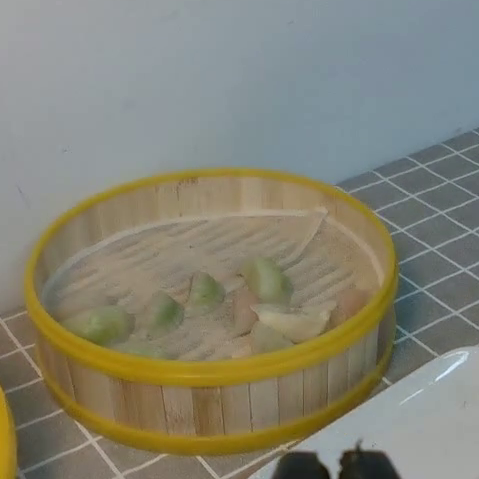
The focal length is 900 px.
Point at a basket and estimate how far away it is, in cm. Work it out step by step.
Location: (212, 404)
Endpoints: (28, 311), (393, 311)
Span in the image = 393 − 28 = 365 px
Real span ≈ 23.6 cm
Depth = focal length × real span ÷ span in the image = 900 × 23.6 ÷ 365 = 58.2 cm
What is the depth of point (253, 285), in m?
0.639
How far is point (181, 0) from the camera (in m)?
0.668
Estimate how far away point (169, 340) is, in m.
0.610
